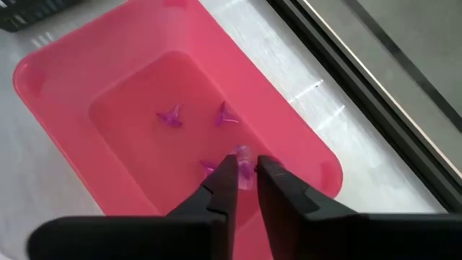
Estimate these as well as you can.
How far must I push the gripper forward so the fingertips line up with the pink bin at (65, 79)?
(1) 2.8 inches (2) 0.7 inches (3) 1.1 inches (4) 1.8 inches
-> (1) 2.8 inches
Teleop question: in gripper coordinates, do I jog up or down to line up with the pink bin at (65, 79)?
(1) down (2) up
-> (2) up
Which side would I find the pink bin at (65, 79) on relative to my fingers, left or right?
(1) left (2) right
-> (1) left
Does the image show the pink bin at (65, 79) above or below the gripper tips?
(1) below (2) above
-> (2) above
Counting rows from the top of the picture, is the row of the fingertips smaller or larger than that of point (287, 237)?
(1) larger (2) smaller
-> (2) smaller
